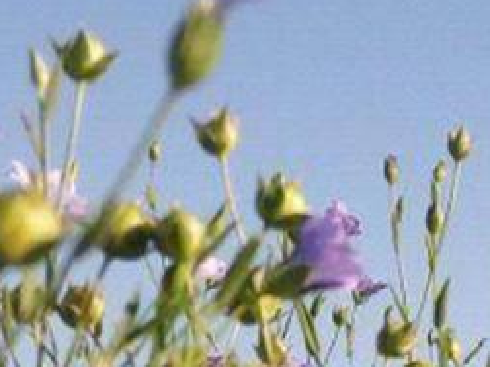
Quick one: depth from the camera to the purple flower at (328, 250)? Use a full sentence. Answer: From the lens, the purple flower at (328, 250) is about 33.4 cm away.
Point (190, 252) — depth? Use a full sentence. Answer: Looking through the camera, point (190, 252) is about 30.9 cm away.
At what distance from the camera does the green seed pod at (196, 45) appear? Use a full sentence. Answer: The distance from the camera to the green seed pod at (196, 45) is 28.6 cm.
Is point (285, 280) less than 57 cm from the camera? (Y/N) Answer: Y
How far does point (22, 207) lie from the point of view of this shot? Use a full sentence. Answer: The depth of point (22, 207) is 26.4 cm.
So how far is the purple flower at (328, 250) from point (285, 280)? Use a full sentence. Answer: In the real scene, the purple flower at (328, 250) and point (285, 280) are separated by 1.4 cm, point to point.
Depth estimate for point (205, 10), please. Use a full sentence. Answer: From the lens, point (205, 10) is about 28.9 cm away.
